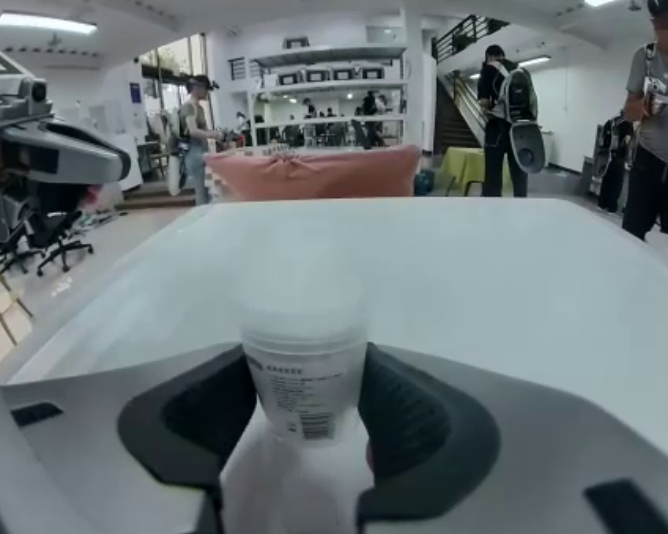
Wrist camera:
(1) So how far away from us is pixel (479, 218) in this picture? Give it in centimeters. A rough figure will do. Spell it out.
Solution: thirty-five centimetres
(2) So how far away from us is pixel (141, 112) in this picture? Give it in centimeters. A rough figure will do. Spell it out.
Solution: three hundred ninety-six centimetres
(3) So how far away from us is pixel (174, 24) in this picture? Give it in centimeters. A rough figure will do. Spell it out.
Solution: two hundred sixteen centimetres
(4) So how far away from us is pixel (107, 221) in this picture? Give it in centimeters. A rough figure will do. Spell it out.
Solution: three hundred ten centimetres
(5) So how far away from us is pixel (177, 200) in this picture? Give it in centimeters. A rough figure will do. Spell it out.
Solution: three hundred forty-two centimetres
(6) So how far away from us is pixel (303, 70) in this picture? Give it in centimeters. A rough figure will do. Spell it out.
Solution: two hundred forty-one centimetres
